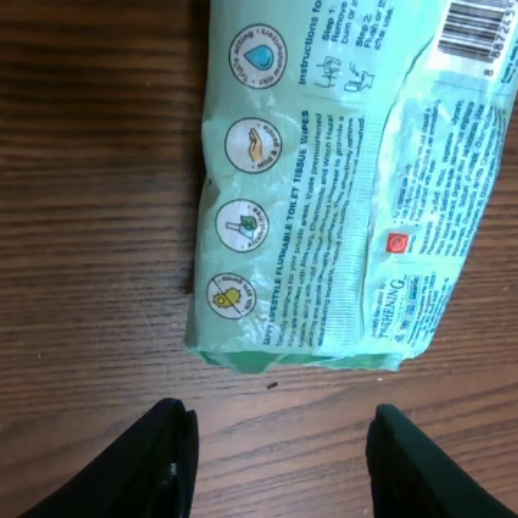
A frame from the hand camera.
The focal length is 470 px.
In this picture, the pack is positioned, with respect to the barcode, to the left.
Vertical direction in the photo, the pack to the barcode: up.
